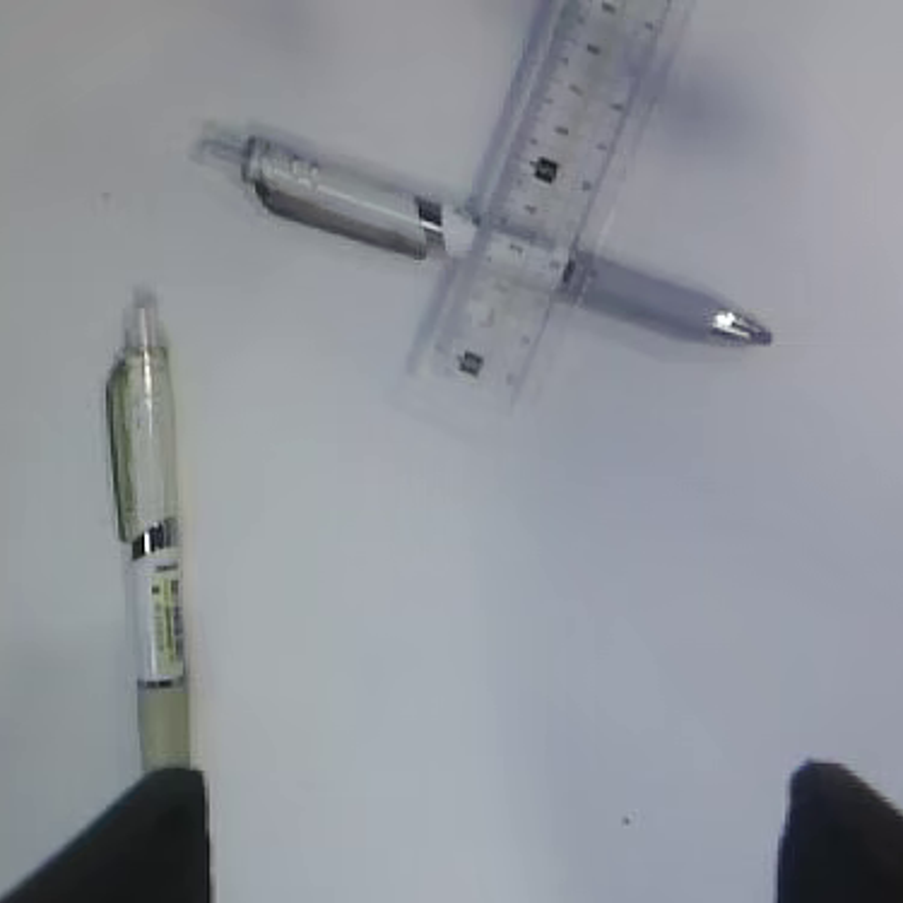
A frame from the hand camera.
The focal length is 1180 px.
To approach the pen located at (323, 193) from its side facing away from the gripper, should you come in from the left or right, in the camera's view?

left

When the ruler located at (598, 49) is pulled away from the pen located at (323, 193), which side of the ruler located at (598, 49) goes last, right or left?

left

